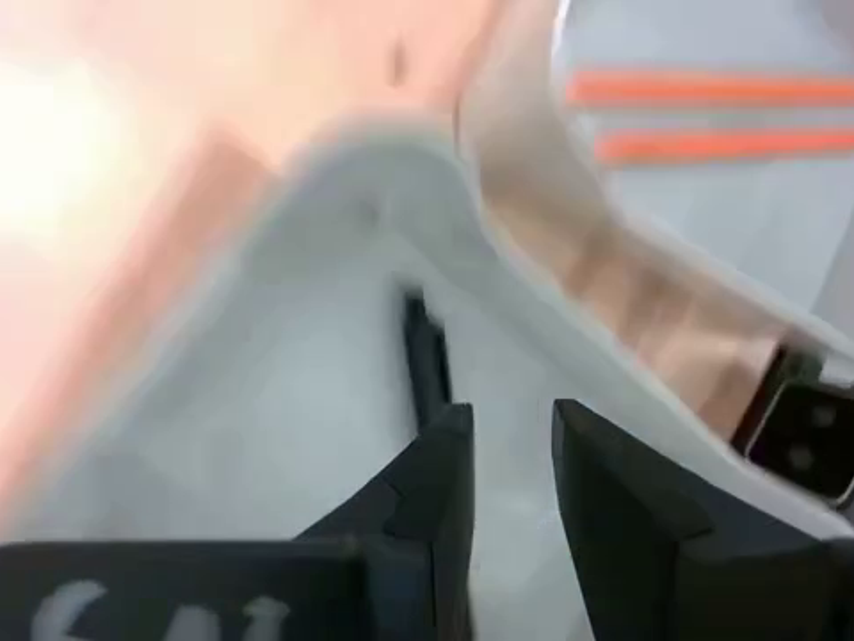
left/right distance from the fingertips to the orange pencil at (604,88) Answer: 4.2 cm to the right
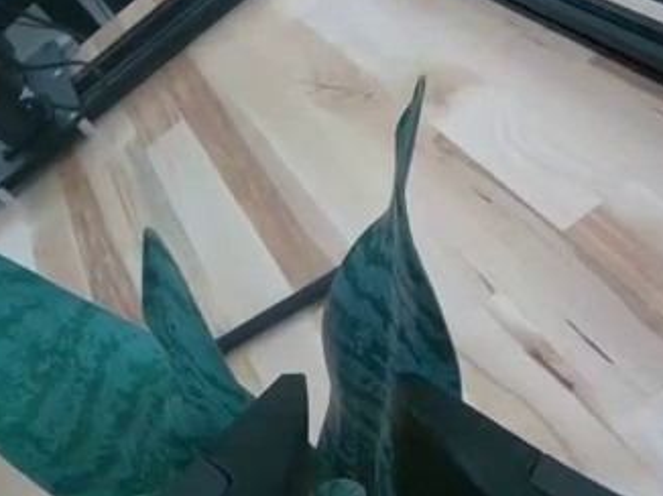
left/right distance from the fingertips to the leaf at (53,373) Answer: 6.7 cm to the left
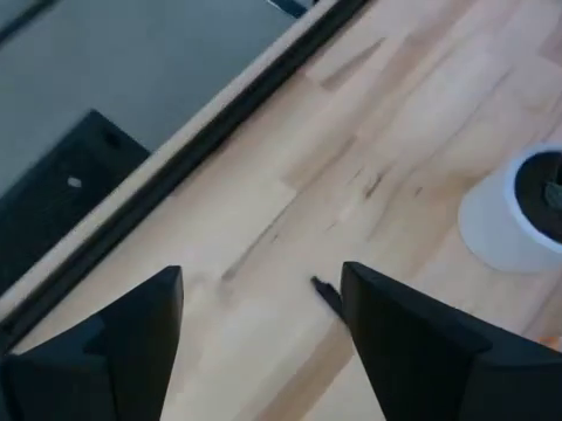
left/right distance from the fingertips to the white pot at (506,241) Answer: 22.7 cm to the right
